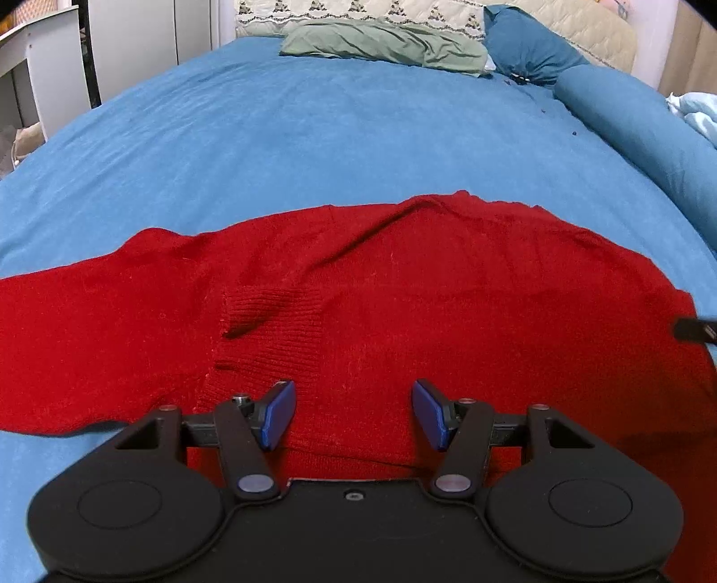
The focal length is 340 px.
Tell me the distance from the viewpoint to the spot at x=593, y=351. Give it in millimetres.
The depth is 173 millimetres.
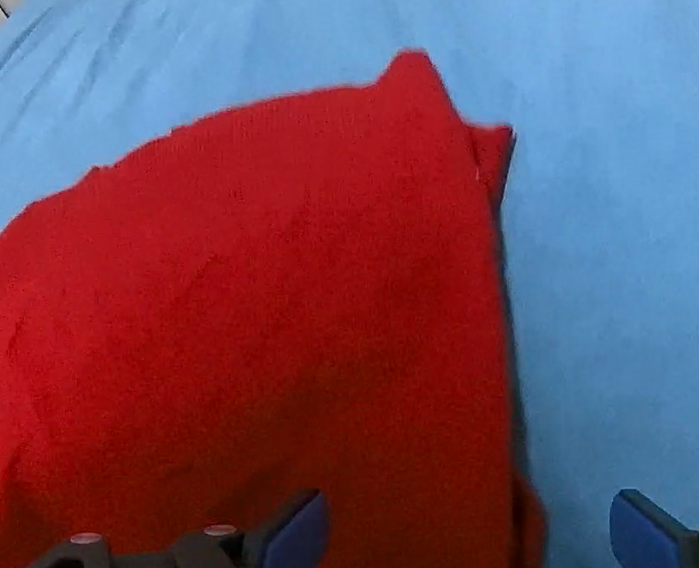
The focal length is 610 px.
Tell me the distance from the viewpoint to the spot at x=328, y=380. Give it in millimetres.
The depth is 194 millimetres.
